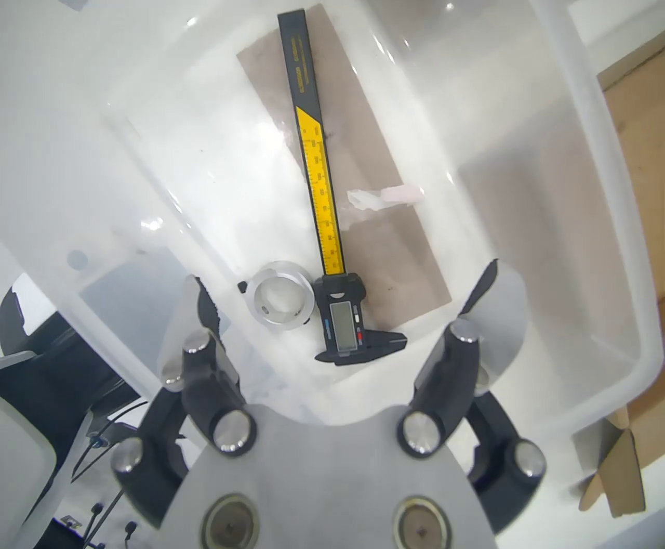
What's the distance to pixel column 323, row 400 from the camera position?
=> 219 millimeters
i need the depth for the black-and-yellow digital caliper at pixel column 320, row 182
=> 158 millimeters
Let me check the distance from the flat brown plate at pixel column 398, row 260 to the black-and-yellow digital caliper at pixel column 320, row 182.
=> 78 millimeters
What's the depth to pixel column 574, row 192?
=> 167 millimeters
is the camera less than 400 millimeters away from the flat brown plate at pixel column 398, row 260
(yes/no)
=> yes
